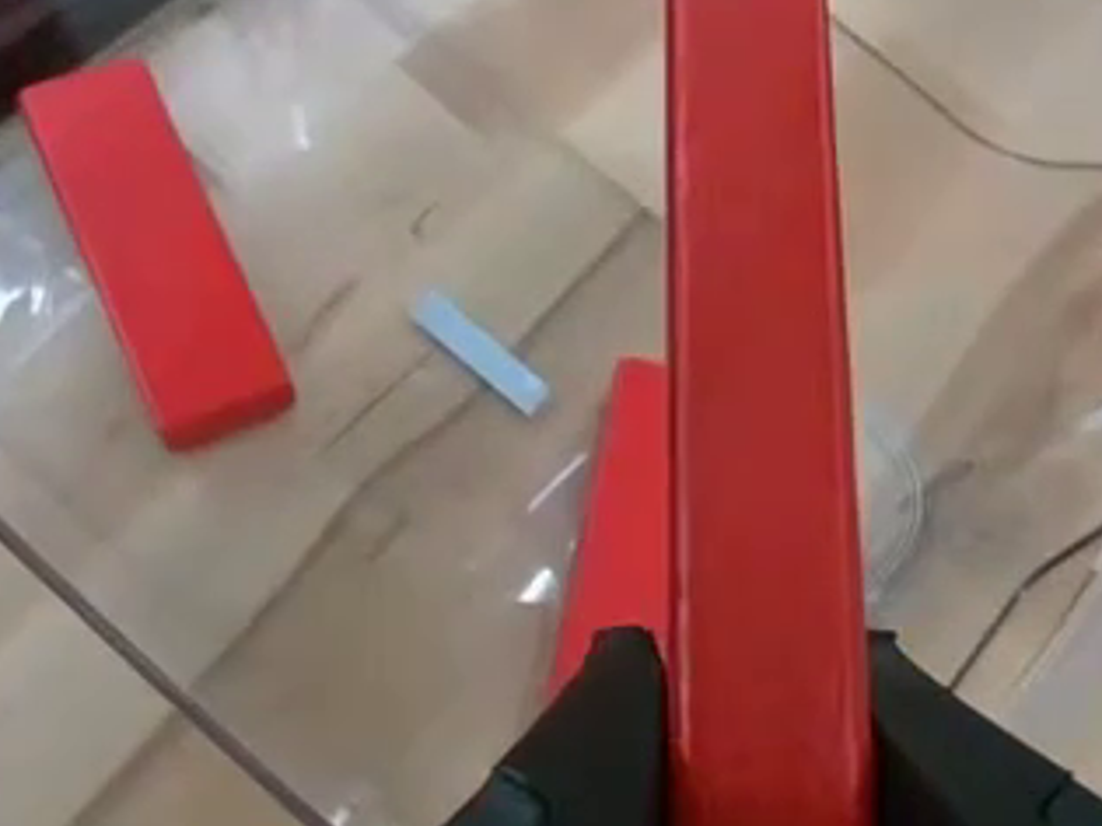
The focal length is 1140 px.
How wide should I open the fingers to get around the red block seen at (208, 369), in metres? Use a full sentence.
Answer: A gripper closing on the red block seen at (208, 369) needs an opening of about 0.028 m.
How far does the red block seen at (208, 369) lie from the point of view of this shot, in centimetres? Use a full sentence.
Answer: Along the camera's viewing axis, the red block seen at (208, 369) is 24.1 cm out.
